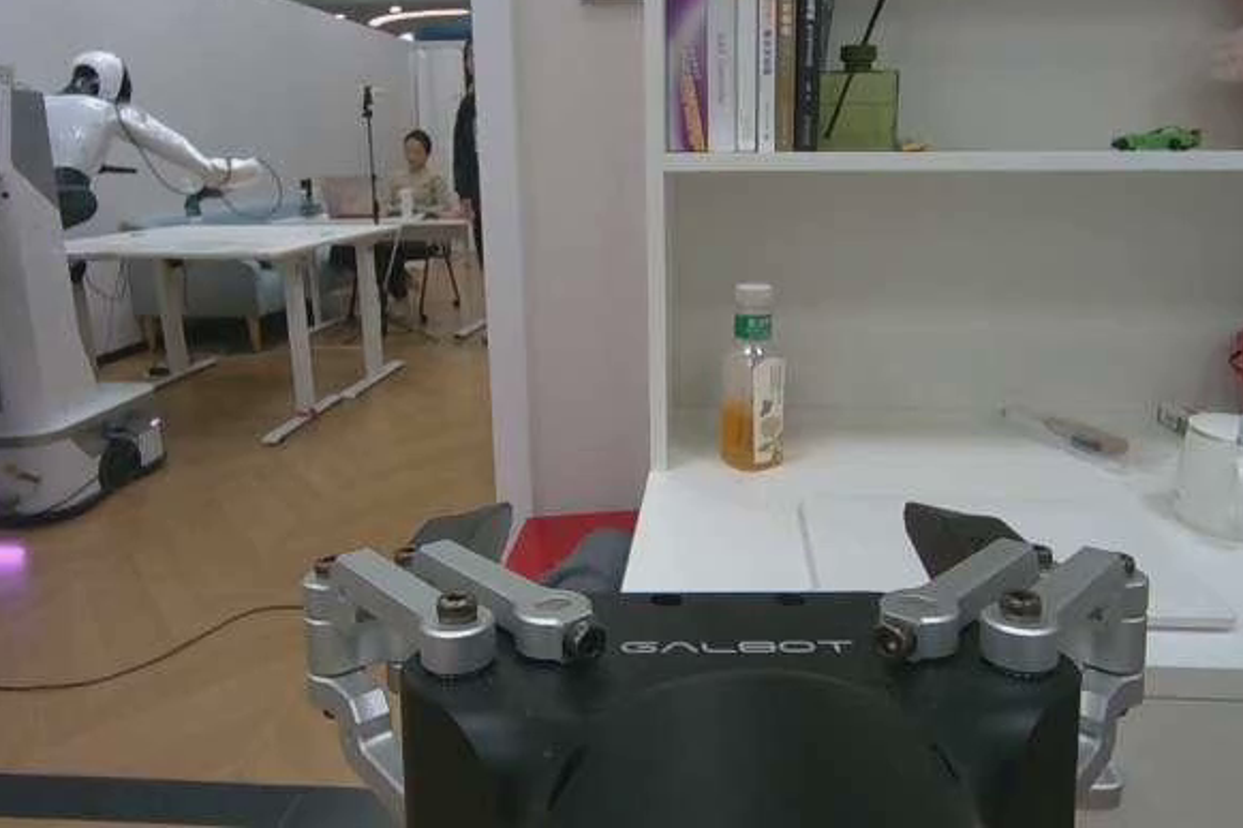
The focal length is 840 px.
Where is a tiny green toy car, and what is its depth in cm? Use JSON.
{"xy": [1173, 138], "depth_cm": 84.7}
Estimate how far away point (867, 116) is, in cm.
94.2
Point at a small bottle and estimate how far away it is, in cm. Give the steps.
Location: (756, 373)
Edges: (750, 469), (757, 283)
Span in pixels = sqrt((757 - 750)^2 + (469 - 283)^2) = 186 px
True span ≈ 20.3 cm
Distance = focal length * true span / span in pixels = 840 * 20.3 / 186 = 91.7 cm
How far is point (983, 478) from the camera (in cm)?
90.4
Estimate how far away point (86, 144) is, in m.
2.660
